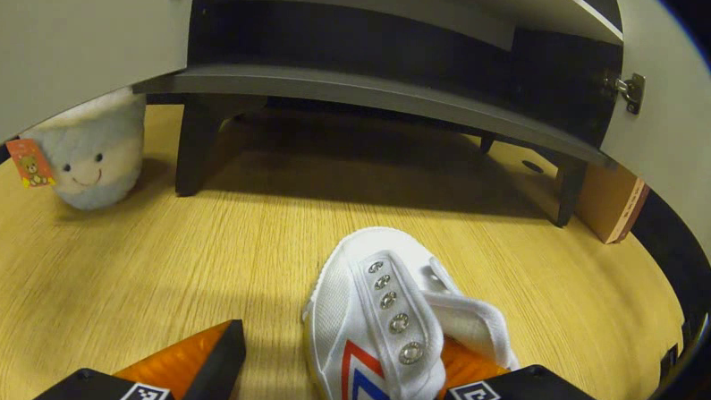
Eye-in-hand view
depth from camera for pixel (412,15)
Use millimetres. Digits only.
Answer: 361
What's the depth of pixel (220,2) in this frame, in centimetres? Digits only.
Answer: 22.3
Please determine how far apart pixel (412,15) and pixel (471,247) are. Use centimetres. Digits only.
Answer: 39.3
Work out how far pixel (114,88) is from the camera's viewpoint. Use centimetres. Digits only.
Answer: 10.0
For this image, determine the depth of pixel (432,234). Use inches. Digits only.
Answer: 10.3
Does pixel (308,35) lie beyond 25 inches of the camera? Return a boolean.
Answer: False
